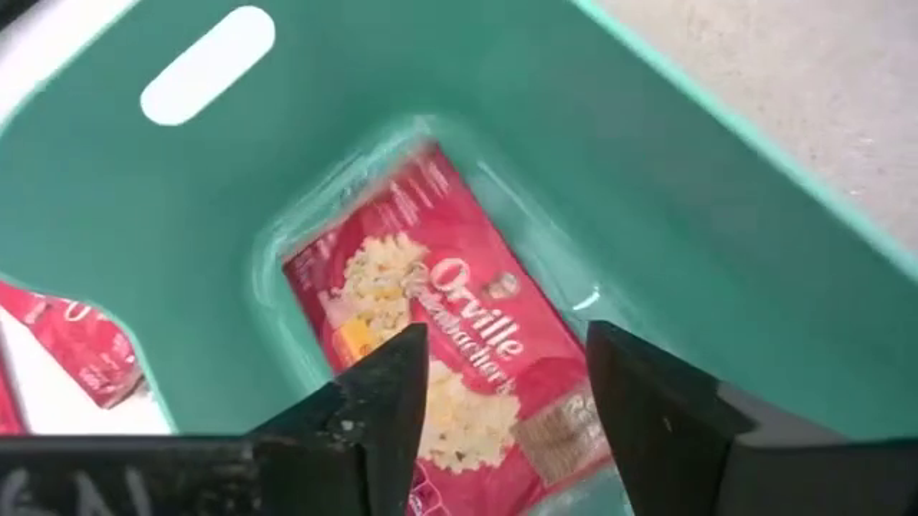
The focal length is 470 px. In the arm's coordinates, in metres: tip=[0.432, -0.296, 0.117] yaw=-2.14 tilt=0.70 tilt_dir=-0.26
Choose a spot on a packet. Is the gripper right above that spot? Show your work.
Packet: pixel (412, 263)
Going straight down, the gripper lands at: (539, 368)
Error right in the picture ≈ -0.056 m
Error up in the picture ≈ 0.048 m
Picture right, in the arm's axes = (cos(yaw), sin(yaw)) = (cos(-2.14), sin(-2.14)) = (-0.539, -0.842)
Picture up, in the arm's axes = (-sin(yaw), cos(yaw)) = (0.842, -0.539)
Move = error right · picture right + error up · picture up = -0.056 · (-0.539, -0.842) + 0.048 · (0.842, -0.539) = (0.071, 0.021) m
New position = tip + move = (0.432, -0.296) + (0.071, 0.021) = (0.503, -0.275) m
Length of the move = √(0.071² + 0.021²) = 0.074 m
Lined up (within 0.02 m)? 0.074 ≥ 0.02, so no
